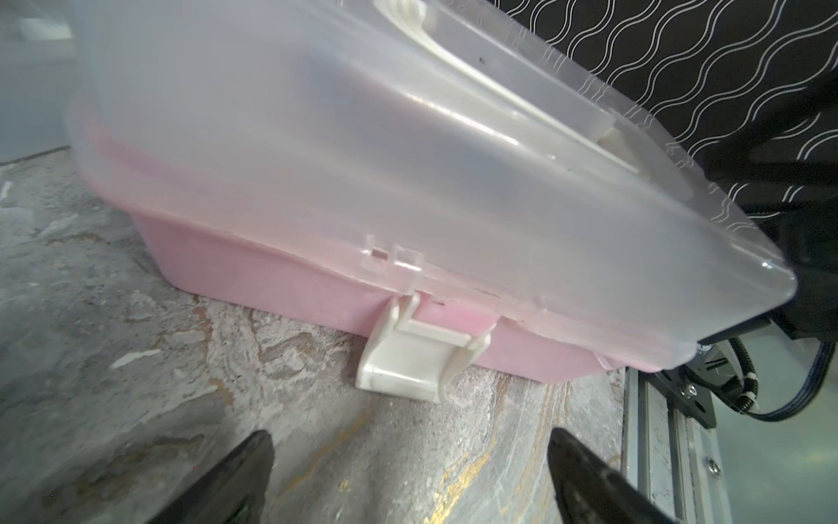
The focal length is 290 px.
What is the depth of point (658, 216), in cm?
8.7
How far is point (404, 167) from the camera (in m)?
0.076
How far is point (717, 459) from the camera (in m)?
0.238
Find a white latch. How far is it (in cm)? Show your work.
Pixel: (414, 355)
Opposite edges: (371, 334), (462, 370)
Apparent size = √((462 − 371)² + (370 − 334)²) = 98 px
Actual size ≈ 4.7 cm
Depth = focal length × actual size ÷ apparent size = 290 × 4.7 ÷ 98 = 13.9 cm
